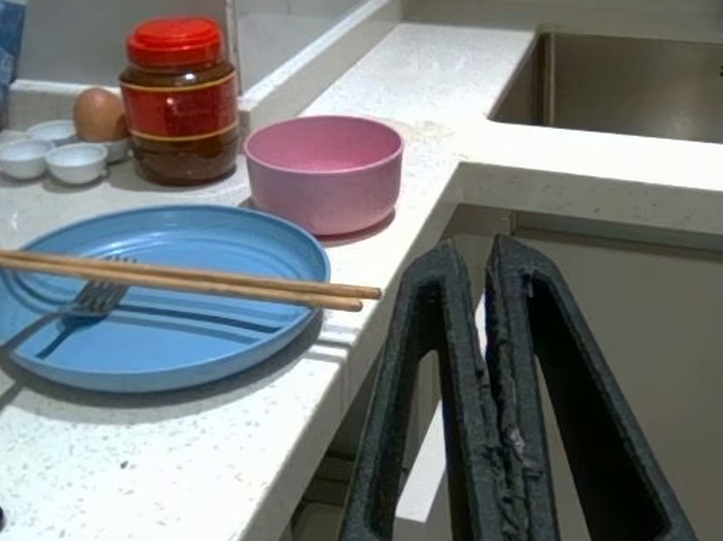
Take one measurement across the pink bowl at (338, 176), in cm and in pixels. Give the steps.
True size ~ 10.3 cm
Edges: (249, 176), (400, 176)
Apparent size = 400 - 249 = 151 px
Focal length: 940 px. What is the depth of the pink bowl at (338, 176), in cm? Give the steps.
Depth = focal length * true size / apparent size = 940 * 10.3 / 151 = 64.1 cm
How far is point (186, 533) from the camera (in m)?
0.407
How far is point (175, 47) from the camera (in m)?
0.688
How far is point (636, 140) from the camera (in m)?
0.824
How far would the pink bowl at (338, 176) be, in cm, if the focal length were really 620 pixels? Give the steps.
Depth = focal length * true size / apparent size = 620 * 10.3 / 151 = 42.3 cm
